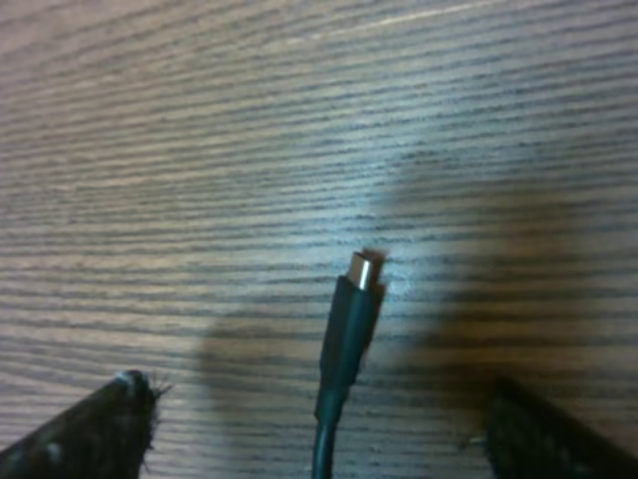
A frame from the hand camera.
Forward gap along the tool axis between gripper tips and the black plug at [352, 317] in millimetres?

around 13 millimeters

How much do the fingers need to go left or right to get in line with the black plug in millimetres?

6 millimeters right

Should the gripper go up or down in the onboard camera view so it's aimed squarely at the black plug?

up

